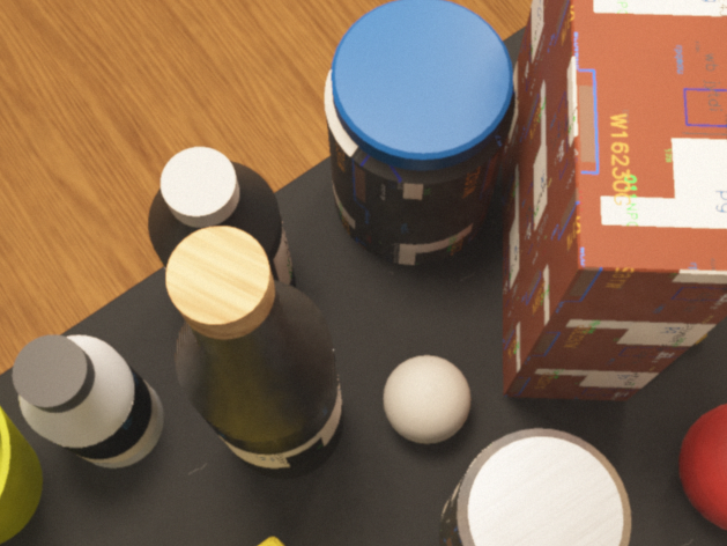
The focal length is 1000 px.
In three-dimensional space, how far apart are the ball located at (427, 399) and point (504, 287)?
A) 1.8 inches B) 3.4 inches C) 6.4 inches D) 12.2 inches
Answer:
B
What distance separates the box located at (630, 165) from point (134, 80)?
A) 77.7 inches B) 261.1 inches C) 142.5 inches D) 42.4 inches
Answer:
D
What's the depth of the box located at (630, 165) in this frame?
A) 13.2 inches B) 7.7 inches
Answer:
A
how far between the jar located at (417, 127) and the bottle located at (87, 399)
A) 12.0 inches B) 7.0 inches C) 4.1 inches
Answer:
B
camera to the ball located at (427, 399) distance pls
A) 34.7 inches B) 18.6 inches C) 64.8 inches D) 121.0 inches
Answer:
B
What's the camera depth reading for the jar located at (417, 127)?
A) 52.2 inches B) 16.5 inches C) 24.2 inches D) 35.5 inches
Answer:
B
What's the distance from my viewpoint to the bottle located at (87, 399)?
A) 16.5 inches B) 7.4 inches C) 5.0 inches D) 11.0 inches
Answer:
A
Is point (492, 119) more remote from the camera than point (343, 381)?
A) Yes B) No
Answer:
B
